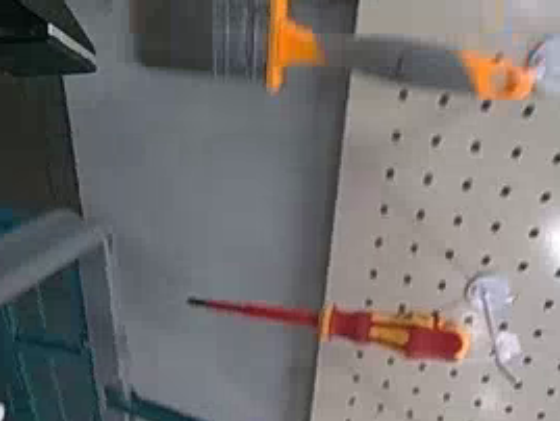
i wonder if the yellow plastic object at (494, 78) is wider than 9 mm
yes
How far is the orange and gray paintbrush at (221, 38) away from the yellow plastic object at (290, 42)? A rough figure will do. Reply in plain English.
Straight line: 39 mm.
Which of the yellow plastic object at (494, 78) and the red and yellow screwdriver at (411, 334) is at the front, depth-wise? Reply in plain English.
The yellow plastic object is nearer.
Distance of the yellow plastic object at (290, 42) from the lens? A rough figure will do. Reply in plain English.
Roughly 245 mm from the viewpoint.
